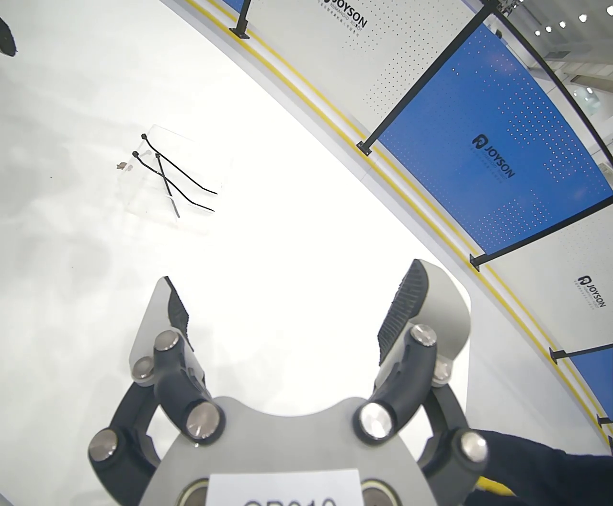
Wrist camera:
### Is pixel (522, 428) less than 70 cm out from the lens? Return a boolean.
False

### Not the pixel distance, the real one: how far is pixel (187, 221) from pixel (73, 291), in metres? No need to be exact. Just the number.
0.12

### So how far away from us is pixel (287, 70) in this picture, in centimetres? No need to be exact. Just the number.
148

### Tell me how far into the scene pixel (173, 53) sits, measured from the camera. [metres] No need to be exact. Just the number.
0.37

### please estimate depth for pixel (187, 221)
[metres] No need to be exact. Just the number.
0.26

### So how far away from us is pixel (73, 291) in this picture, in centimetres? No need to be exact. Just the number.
19

